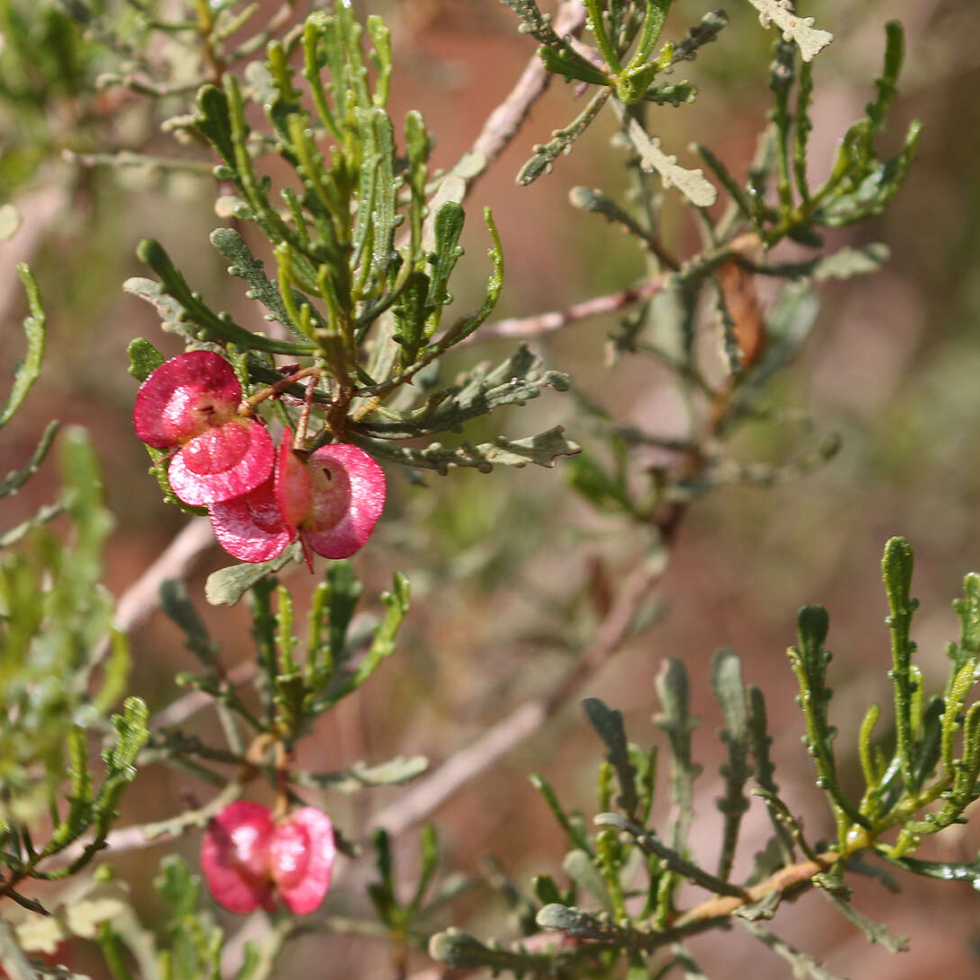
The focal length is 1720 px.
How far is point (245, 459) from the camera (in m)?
0.152
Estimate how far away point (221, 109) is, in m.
0.148
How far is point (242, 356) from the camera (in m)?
0.152
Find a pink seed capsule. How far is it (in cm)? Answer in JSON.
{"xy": [306, 506], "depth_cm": 15.1}
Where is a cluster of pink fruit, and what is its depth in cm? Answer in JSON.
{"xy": [254, 468], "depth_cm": 15.2}
